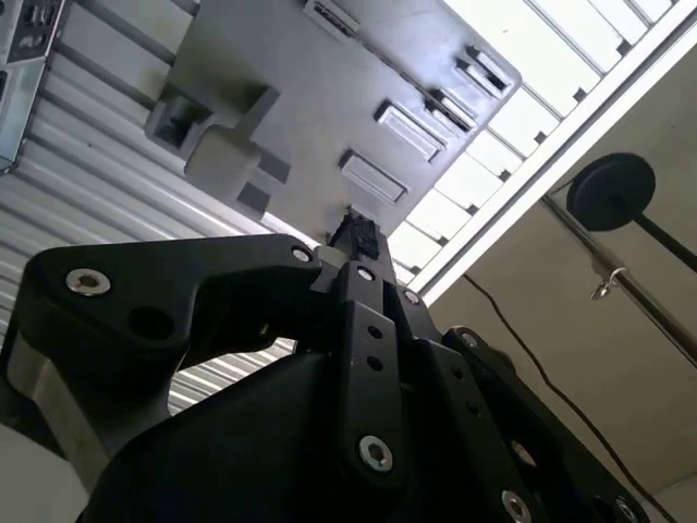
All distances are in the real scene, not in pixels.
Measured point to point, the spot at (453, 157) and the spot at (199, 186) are 21.4 centimeters apart.
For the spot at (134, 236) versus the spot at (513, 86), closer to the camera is the spot at (513, 86).
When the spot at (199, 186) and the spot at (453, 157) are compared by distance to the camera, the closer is the spot at (199, 186).
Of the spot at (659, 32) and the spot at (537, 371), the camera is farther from the spot at (537, 371).
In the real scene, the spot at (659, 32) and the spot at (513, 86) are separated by 11.5 centimeters, point to point.
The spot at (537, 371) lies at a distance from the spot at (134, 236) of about 156.4 centimeters.
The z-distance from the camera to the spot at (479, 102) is 32.3 centimeters.
